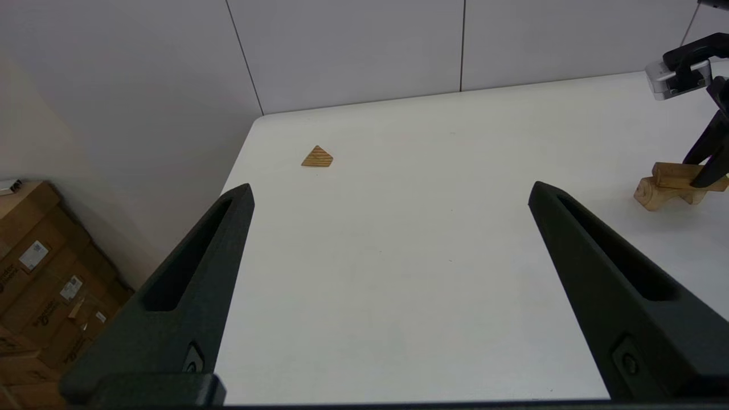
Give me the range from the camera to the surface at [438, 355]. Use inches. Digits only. 13.0
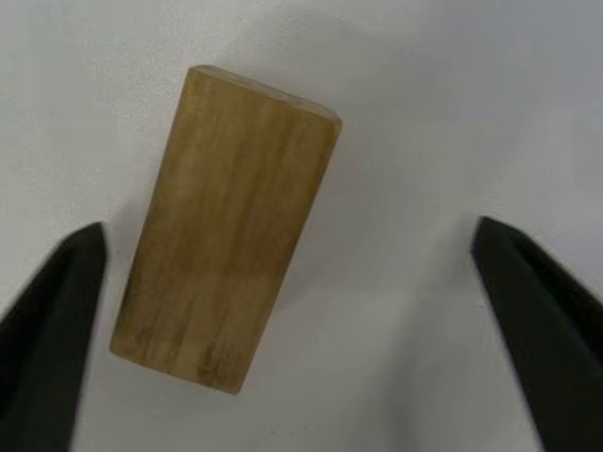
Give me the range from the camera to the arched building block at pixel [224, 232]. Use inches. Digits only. 4.2
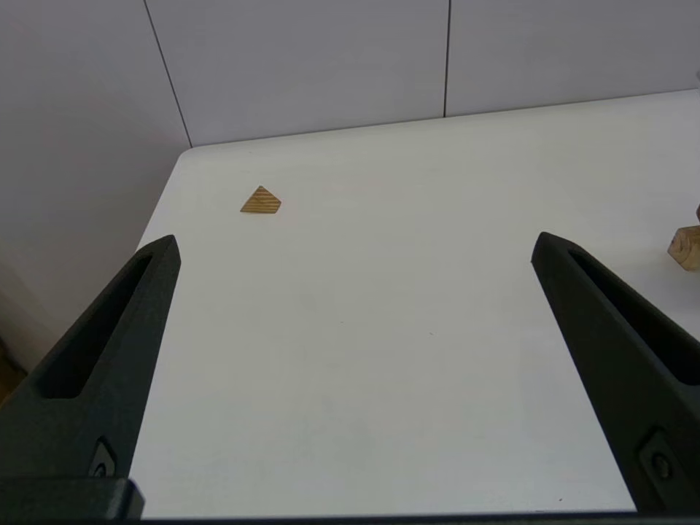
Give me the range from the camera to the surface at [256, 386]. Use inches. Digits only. 15.1
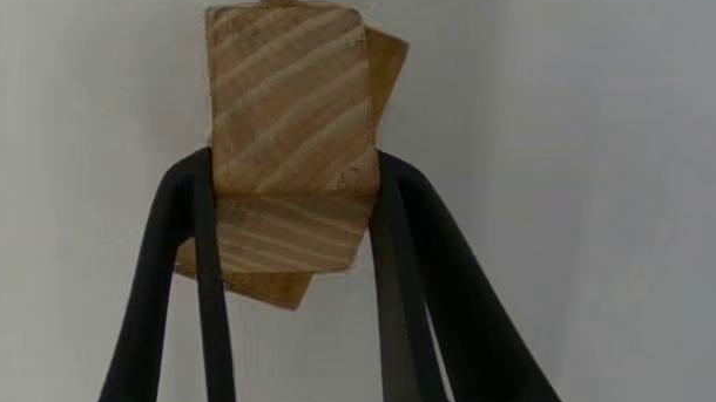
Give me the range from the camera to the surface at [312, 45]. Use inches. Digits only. 4.9
